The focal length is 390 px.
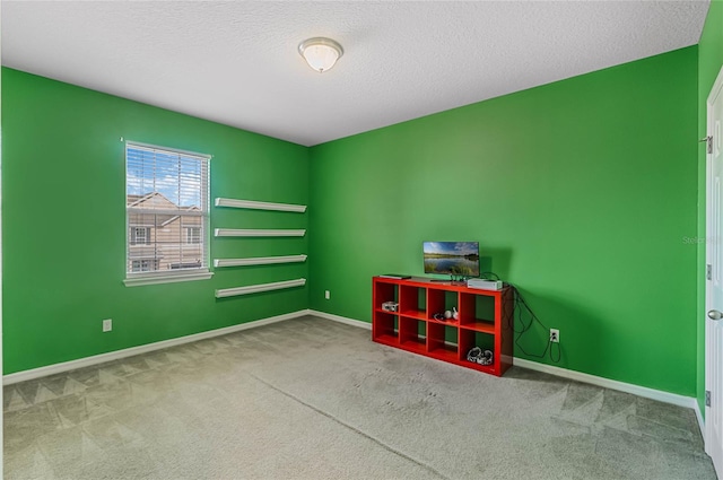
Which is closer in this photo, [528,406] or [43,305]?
[528,406]

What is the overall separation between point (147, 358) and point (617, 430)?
3910mm

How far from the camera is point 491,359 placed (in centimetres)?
352

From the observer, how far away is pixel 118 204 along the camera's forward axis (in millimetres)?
3754

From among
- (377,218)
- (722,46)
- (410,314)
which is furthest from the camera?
(377,218)

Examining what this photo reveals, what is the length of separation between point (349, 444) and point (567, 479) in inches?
47.7

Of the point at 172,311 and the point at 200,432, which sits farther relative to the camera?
the point at 172,311

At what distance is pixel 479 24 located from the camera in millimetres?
2541

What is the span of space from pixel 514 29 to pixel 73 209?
12.7ft

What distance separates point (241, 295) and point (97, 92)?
2.55 metres

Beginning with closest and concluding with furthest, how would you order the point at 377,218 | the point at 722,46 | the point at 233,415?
the point at 722,46 → the point at 233,415 → the point at 377,218

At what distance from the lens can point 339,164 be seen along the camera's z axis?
520 cm

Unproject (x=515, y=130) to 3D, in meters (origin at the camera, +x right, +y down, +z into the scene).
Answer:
(1.42, -1.01, 3.58)

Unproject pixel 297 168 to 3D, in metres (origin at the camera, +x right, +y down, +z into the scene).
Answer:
(-0.89, -1.00, 5.43)

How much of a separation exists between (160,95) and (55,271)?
184 centimetres

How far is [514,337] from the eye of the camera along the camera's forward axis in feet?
11.8

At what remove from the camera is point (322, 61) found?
9.09 ft

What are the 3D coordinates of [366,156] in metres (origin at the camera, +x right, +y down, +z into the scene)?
(0.06, -1.05, 4.89)

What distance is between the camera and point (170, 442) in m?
2.39

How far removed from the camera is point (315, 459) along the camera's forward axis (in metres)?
2.24

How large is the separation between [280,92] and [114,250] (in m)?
2.20

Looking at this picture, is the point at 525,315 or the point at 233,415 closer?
the point at 233,415

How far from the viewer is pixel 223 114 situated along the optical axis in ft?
13.8
